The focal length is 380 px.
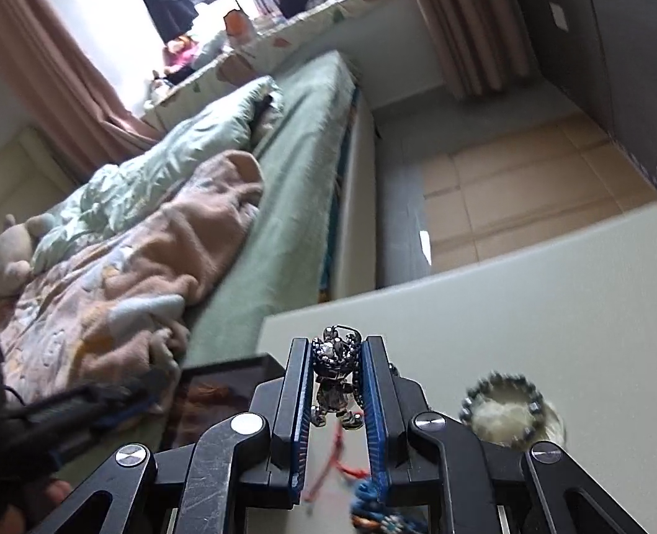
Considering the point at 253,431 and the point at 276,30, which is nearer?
the point at 253,431

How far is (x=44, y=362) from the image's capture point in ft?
1.65

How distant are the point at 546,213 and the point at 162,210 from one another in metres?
0.92

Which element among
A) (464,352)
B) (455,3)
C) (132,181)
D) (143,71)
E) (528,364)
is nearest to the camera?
(528,364)

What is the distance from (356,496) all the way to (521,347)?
0.16 metres

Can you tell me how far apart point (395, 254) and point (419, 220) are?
0.491 ft

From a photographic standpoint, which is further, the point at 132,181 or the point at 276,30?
the point at 276,30

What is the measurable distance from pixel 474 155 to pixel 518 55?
58.8cm

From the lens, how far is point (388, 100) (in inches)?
65.55

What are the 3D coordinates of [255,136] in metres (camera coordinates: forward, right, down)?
(0.905, -0.182, -0.325)

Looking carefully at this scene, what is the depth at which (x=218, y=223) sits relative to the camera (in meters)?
0.57

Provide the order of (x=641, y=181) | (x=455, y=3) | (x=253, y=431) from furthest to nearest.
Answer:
(x=455, y=3), (x=641, y=181), (x=253, y=431)

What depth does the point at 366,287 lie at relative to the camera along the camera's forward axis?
82.6 cm

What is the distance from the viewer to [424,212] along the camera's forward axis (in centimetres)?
115.9

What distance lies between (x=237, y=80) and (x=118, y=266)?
1393mm

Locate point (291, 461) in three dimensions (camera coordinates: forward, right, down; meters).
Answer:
(0.072, -0.008, 0.040)

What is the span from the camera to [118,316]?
42.8cm

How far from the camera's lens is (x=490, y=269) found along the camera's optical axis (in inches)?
12.85

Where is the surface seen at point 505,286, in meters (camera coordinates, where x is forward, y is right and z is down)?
(0.306, 0.153, 0.018)

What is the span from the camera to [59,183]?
2.01 metres

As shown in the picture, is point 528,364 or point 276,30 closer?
point 528,364

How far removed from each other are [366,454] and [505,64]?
1.65 metres

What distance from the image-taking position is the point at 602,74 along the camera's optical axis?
0.81 m
